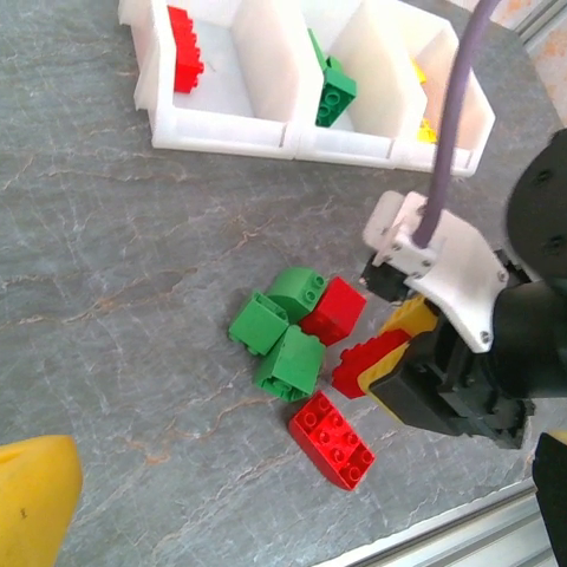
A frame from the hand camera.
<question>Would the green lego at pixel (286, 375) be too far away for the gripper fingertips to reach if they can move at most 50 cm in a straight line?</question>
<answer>no</answer>
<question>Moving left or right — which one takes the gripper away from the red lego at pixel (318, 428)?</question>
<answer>left</answer>
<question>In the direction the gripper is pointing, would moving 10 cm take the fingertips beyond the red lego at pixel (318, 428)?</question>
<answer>no</answer>
